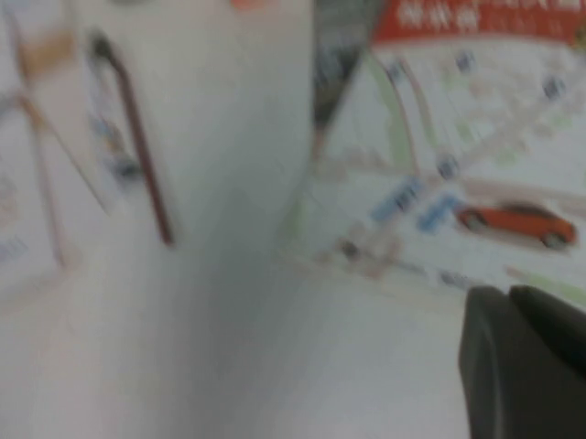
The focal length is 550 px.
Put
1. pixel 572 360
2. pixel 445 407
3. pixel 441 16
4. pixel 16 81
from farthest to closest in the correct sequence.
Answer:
1. pixel 16 81
2. pixel 441 16
3. pixel 445 407
4. pixel 572 360

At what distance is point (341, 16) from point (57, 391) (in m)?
0.322

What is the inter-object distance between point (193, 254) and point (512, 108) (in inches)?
8.50

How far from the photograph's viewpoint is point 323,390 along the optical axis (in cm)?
31.2

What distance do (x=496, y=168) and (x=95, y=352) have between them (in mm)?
274

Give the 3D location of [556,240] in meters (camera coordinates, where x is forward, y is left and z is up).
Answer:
(0.296, -0.144, -0.008)

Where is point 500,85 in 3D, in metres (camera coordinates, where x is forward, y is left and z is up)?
(0.335, -0.129, 0.084)

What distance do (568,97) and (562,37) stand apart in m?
0.042

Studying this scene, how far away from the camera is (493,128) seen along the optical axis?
327 mm

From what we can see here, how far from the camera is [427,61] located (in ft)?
1.166

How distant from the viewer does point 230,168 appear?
1.243 ft

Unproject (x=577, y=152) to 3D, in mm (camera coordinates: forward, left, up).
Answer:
(308, -161, 41)

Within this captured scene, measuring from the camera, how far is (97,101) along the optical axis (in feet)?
1.435

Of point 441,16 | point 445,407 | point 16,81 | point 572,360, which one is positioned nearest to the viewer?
point 572,360

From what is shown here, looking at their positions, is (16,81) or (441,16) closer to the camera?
(441,16)

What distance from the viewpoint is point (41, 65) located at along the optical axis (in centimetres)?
47.0

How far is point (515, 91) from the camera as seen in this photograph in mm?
331

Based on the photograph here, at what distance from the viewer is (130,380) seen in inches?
13.78

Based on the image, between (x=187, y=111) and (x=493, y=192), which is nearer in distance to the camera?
(x=493, y=192)

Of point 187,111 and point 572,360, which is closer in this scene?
point 572,360

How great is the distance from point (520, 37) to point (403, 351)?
205 mm

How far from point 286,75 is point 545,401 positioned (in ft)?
1.139

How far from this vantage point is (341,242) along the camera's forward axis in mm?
328
